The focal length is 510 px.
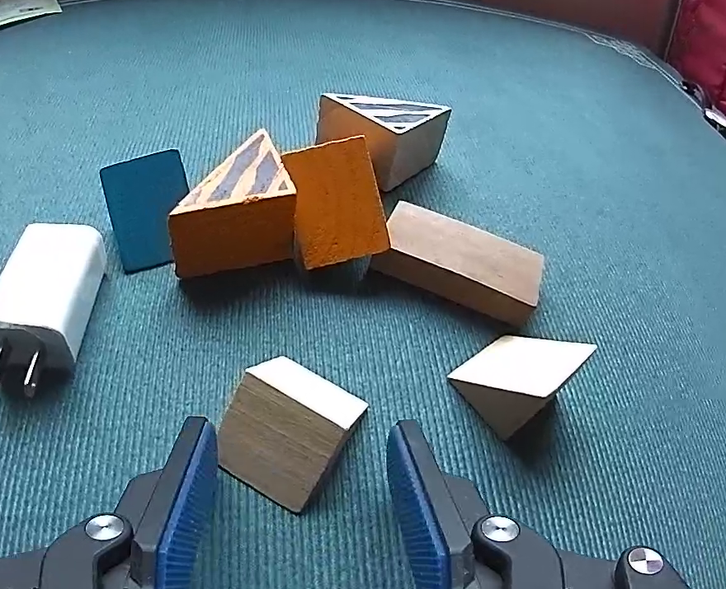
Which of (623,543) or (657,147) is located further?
(657,147)

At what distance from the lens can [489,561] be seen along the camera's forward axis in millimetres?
74

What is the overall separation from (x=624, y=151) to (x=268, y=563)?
0.31 metres

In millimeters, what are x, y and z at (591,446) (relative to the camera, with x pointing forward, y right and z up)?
(148, 75, -48)

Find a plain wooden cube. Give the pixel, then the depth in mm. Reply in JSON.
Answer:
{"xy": [289, 433], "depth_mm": 119}

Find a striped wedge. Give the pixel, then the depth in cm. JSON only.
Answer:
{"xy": [384, 133], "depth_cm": 19.4}

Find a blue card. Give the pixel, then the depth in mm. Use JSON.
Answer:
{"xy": [145, 207], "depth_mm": 163}

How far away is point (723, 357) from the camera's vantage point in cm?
18.5

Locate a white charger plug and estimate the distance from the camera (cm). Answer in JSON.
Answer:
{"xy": [42, 297], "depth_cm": 12.5}

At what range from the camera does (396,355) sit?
160 mm

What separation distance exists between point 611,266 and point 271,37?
257 mm

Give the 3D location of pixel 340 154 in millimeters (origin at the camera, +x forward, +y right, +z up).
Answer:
(169, -7, 48)

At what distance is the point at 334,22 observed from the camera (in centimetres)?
34.7

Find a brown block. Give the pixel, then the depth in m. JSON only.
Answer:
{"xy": [459, 260], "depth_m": 0.172}

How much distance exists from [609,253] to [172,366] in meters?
0.19

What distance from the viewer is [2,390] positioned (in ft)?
0.41

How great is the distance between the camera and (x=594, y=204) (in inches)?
9.39

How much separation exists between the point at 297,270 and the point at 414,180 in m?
0.08

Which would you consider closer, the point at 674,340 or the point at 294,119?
the point at 674,340

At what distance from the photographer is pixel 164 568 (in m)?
0.07

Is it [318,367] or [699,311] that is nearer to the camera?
[318,367]

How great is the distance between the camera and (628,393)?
16.5 cm

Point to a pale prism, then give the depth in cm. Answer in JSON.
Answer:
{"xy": [520, 380], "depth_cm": 14.0}
